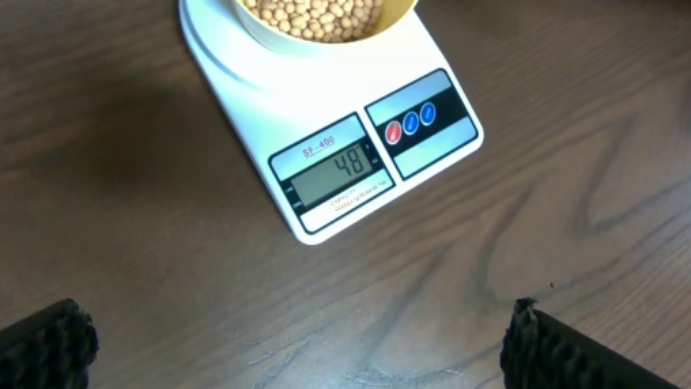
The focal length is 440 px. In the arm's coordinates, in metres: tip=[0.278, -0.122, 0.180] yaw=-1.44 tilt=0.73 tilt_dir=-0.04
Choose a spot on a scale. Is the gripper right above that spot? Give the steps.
Scale: pixel (357, 123)
Where the gripper would land: (258, 307)
Gap right in the picture: about 0.059 m
Gap up in the picture: about 0.116 m
Picture right, in the arm's axes = (cos(yaw), sin(yaw)) = (cos(-1.44), sin(-1.44)) = (0.130, -0.991)
Picture up, in the arm's axes = (-sin(yaw), cos(yaw)) = (0.991, 0.130)
Move = gap right * picture right + gap up * picture up = 0.059 * (0.130, -0.991) + 0.116 * (0.991, 0.130) = (0.123, -0.043) m
New position = tip + move = (0.278, -0.122) + (0.123, -0.043) = (0.401, -0.165) m
Distance to move = sqrt(0.123^2 + (-0.043)^2) = 0.130 m
Lined up (within 0.02 m)? 0.130 >= 0.02, so no
